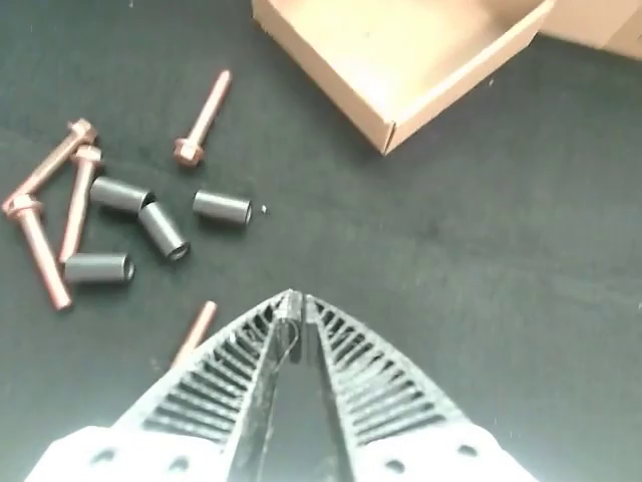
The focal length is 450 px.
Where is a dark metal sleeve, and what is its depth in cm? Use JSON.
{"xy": [154, 220], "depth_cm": 29.2}
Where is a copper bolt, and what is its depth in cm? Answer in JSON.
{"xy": [25, 210], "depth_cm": 29.2}
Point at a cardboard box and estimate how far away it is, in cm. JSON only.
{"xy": [393, 62], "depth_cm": 34.1}
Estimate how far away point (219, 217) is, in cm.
30.0
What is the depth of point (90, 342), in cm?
27.9
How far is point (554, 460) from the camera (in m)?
0.261
